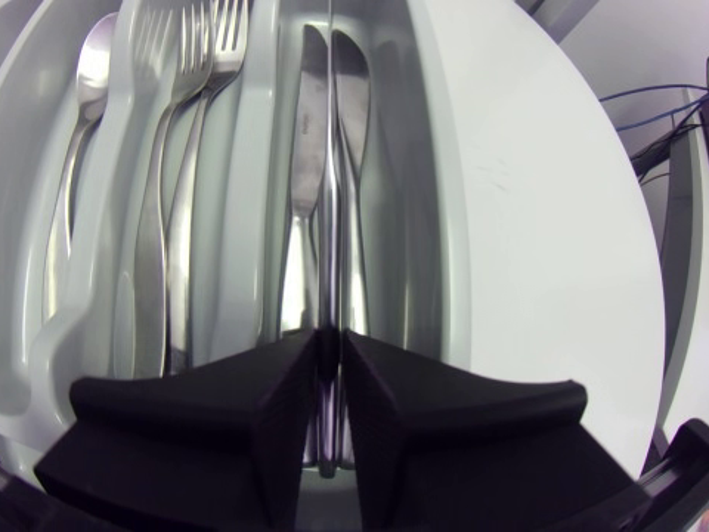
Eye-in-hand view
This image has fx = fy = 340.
(1) Please determine how far apart the spot at pixel (480,219) and the spot at pixel (133,296) are.
(A) 0.099 meters
(B) 0.165 meters
Solution: B
(2) Which object, the spot at pixel (330,39) or the spot at pixel (133,296), has more distance to the camera?
(A) the spot at pixel (133,296)
(B) the spot at pixel (330,39)
Solution: B
(3) What's the z-distance of the spot at pixel (474,315) from the camera?
(A) 0.253 meters
(B) 0.150 meters
(C) 0.427 meters
Solution: B
(4) Am I right that the knife near (350,212) is closer to the camera than the spot at pixel (570,215), or not?
(A) Yes
(B) No
Solution: A
(5) How much larger is the depth of the spot at pixel (393,189) than that of the spot at pixel (448,296)?
(A) 0.065 meters
(B) 0.040 meters
Solution: B
(6) does the spot at pixel (480,219) sit further than 0.1 meters away from the lens
(A) Yes
(B) No
Solution: A
(7) Estimate, in the real 3D scene, the distance from the spot at pixel (474,315) to the knife near (350,212).
(A) 0.157 meters
(B) 0.037 meters
(C) 0.325 meters
(D) 0.076 meters
Solution: D
(8) Calculate the distance from the spot at pixel (393,189) to the spot at pixel (448,296).
(A) 0.057 meters
(B) 0.039 meters
Solution: A
